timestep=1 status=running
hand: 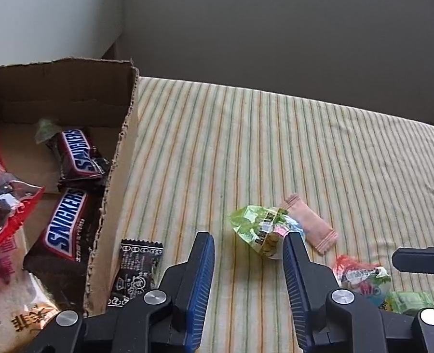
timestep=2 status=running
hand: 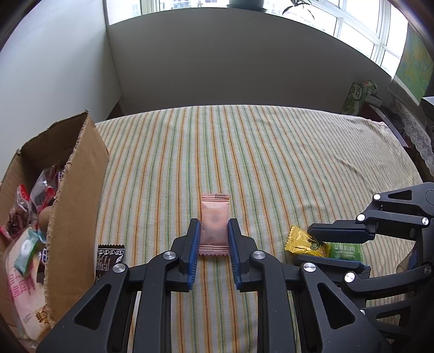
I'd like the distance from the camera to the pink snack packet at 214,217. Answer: 126 millimeters
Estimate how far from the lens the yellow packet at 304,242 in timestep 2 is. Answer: 111 millimeters
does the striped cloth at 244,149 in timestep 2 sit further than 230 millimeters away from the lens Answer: no
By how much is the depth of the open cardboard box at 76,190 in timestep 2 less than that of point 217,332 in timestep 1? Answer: 60 millimeters
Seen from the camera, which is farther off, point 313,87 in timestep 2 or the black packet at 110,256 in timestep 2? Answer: point 313,87 in timestep 2
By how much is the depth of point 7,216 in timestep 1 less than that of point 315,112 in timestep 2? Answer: 107 millimeters
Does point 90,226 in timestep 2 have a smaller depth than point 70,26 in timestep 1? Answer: yes
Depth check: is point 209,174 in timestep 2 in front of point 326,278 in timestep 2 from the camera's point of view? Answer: no
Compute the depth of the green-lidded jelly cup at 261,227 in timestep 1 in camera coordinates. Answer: 185 millimeters
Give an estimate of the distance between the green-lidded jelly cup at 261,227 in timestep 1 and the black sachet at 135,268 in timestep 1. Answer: 82 millimeters
